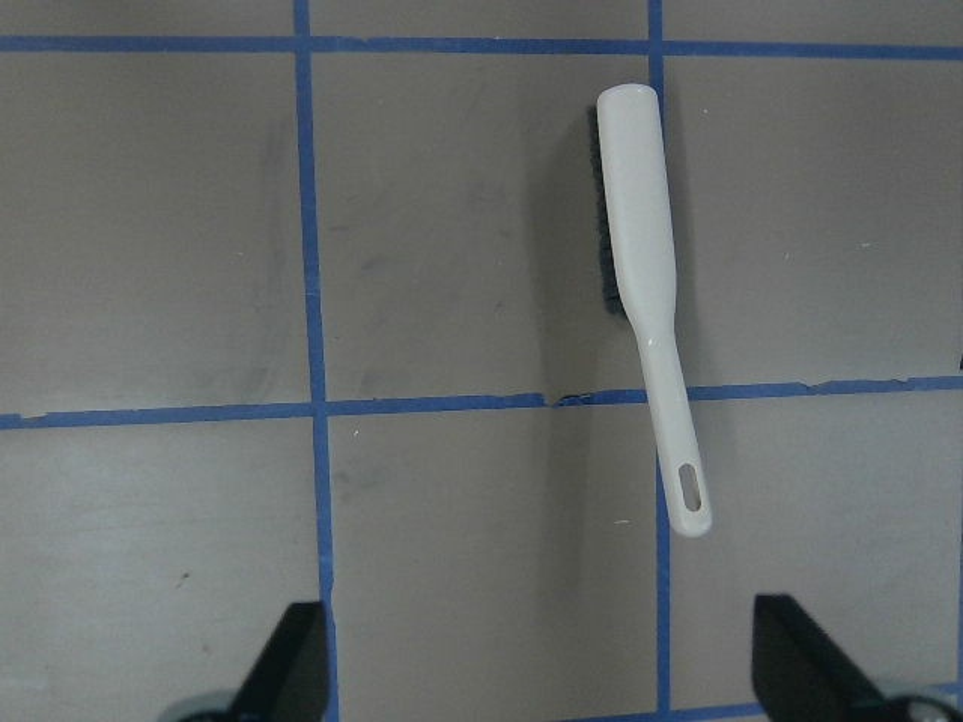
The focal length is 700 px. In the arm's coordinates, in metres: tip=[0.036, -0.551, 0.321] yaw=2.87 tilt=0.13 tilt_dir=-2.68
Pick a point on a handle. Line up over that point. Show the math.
Handle: pixel (680, 462)
Where the gripper would land: (459, 442)
Error right in the picture ≈ 0.127 m
Error up in the picture ≈ -0.005 m
Picture right, in the arm's axes = (cos(yaw), sin(yaw)) = (cos(2.87), sin(2.87)) = (-0.963, 0.268)
Picture up, in the arm's axes = (-sin(yaw), cos(yaw)) = (-0.268, -0.963)
Move = error right × picture right + error up × picture up = 0.127 × (-0.963, 0.268) + (-0.005) × (-0.268, -0.963) = (-0.121, 0.039) m
New position = tip + move = (0.036, -0.551) + (-0.121, 0.039) = (-0.085, -0.512) m
Distance to move = √((-0.121)² + 0.039²) = 0.127 m
Lined up already (within 0.02 m)? 0.127 ≥ 0.02, so no
